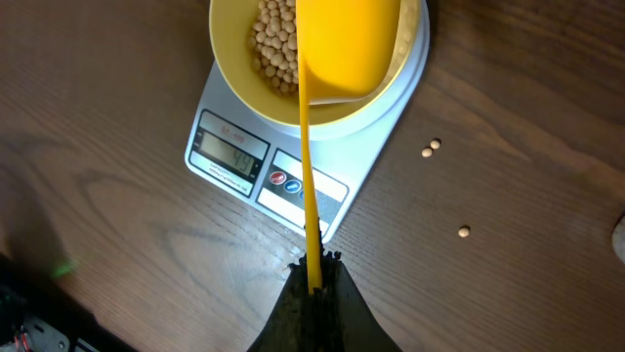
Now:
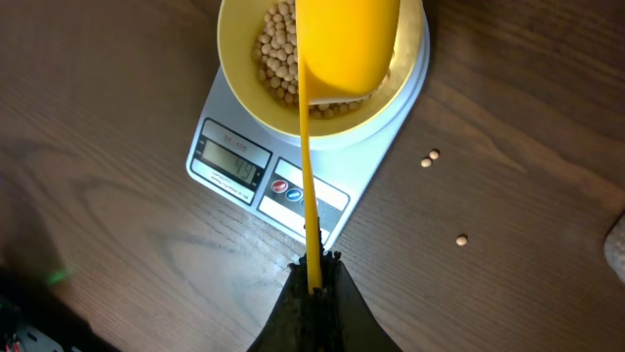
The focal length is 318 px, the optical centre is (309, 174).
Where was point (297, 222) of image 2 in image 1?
[296, 214]
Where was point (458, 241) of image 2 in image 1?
[460, 232]
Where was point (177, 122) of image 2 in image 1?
[175, 114]
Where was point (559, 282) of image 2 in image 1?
[564, 274]
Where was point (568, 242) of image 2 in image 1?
[575, 233]
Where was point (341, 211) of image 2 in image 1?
[340, 203]
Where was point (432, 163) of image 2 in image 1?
[433, 153]
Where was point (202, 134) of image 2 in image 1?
[200, 126]
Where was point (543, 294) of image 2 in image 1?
[548, 287]
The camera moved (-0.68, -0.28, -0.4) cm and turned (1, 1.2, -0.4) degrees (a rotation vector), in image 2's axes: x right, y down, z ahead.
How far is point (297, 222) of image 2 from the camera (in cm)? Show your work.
Match in image 1: (296, 214)
Lens distortion: small
With the camera's turn undone = (296, 214) rotated by (-1, -1.2, 0.4) degrees = (289, 220)
Parallax in x = 289 − 297 = -8 px, too small to triangulate
Depth ≈ 27.4 cm
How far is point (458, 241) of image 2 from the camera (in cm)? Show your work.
Match in image 1: (460, 232)
Lens distortion: small
With the camera's turn undone = (460, 232) rotated by (-1, -1.2, 0.4) degrees = (452, 238)
Parallax in x = 452 − 458 = -6 px, too small to triangulate
Depth ≈ 25.9 cm
